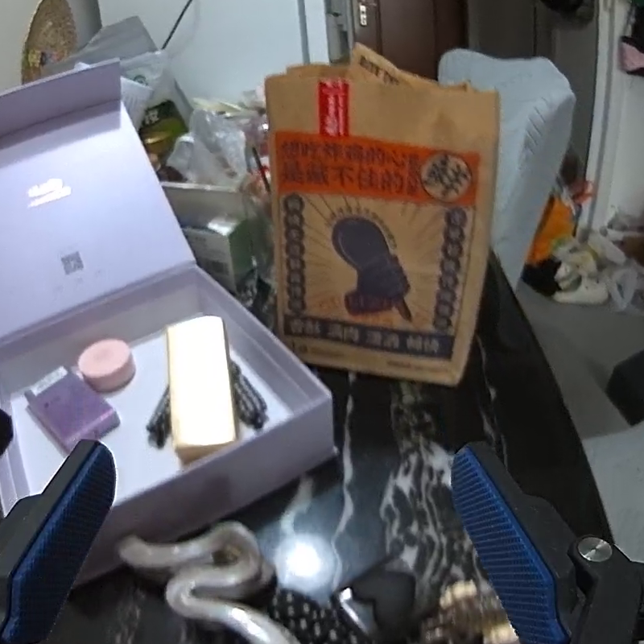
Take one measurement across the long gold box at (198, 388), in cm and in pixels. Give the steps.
True size ≈ 4.3 cm
Edges: (170, 391), (230, 385)
Size in pixels = √((230 - 170)² + (391 - 385)²) = 60 px
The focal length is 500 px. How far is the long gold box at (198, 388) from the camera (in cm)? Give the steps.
Distance = focal length × true size / size in pixels = 500 × 4.3 / 60 = 35.8 cm
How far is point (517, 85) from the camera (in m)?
0.660
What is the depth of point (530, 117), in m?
0.498
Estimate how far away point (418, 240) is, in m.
0.331
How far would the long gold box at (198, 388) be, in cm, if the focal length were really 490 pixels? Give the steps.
Distance = focal length × true size / size in pixels = 490 × 4.3 / 60 = 35.1 cm
